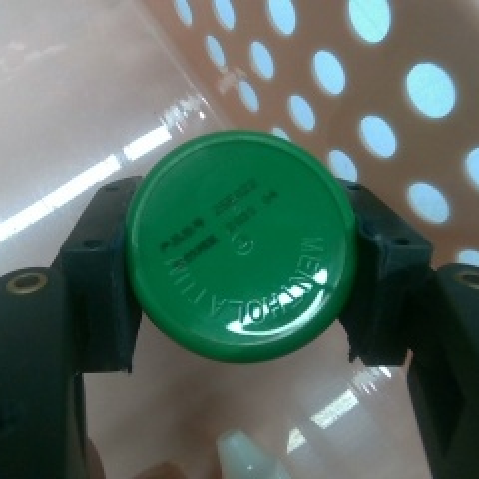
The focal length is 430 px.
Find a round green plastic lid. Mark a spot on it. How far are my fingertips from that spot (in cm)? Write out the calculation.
Where the fingertips would meet: pixel (227, 221), depth ≈ 10.8 cm
Round green plastic lid: pixel (240, 244), depth ≈ 6.6 cm
Ahead = object depth - fingertip depth = 6.6 - 10.8 = -4.2 cm
Right of the fingertips ≈ 0.0 cm
Down from the fingertips ≈ 0.5 cm
Total distance = sqrt(ahead^2 + right^2 + down^2) = sqrt((-4.2)^2 + 0.0^2 + 0.5^2) = 4.2 cm
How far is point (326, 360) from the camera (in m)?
0.123
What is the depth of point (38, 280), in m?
0.061
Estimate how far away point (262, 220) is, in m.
0.068
